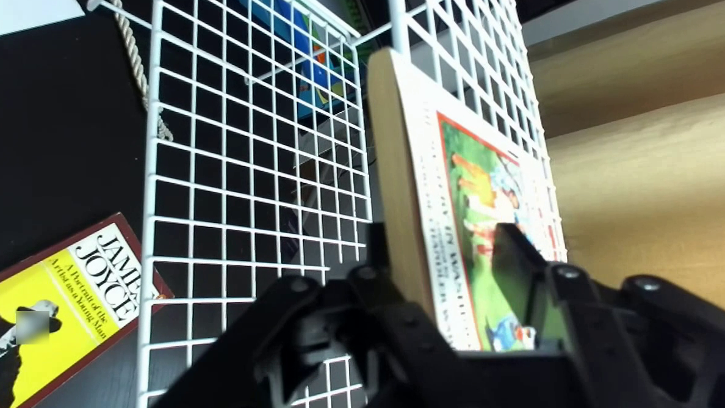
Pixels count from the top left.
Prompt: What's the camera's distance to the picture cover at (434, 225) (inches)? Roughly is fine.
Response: 6 in.

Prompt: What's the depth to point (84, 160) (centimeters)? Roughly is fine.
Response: 43 cm.

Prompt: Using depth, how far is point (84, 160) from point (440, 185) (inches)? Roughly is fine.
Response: 16 in.

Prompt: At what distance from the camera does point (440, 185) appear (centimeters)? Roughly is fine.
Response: 15 cm.

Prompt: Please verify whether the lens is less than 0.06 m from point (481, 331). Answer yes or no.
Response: No.

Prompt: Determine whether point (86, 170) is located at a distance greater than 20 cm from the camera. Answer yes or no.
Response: Yes.

